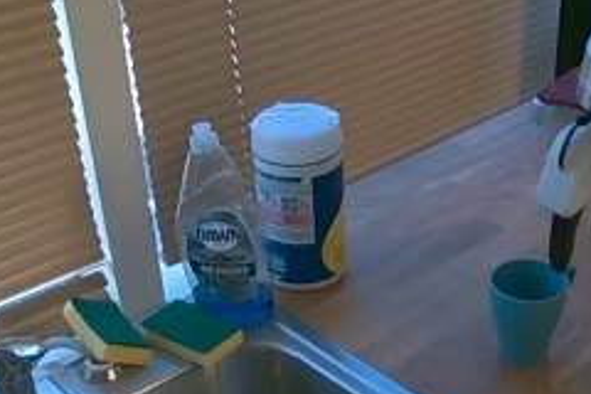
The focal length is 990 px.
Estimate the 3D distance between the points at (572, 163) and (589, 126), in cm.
3.8
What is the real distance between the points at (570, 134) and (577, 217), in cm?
11.8
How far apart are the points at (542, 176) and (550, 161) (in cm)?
1.6
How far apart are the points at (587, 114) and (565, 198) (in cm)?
7.5
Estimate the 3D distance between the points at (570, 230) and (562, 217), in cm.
1.4
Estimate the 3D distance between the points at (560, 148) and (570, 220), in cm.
10.4
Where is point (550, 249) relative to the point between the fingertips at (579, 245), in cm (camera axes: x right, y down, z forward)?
-3.7, 0.4, -4.0
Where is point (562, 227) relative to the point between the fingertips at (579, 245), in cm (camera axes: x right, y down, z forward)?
-3.1, -1.8, -7.0
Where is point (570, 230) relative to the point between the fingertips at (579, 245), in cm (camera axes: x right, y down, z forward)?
-2.5, -1.6, -7.5
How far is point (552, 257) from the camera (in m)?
0.977
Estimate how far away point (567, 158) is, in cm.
85.8
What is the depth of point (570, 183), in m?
0.863
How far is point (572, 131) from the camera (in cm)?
84.9
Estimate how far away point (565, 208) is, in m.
0.877
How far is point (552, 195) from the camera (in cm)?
87.8
